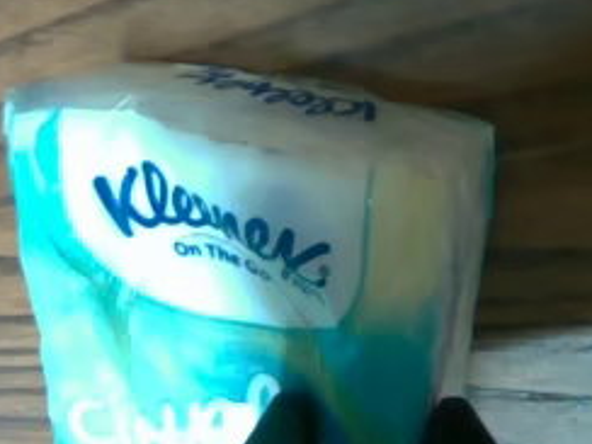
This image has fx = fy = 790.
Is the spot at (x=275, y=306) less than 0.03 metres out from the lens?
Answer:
No.
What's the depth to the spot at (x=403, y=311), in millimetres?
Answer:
82 millimetres.
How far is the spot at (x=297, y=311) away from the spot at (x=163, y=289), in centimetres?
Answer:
1.6 centimetres.
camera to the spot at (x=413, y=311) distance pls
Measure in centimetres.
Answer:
8.2 centimetres.
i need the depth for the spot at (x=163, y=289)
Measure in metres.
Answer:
0.089 metres.
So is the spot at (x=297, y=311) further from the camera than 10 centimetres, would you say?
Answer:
No.
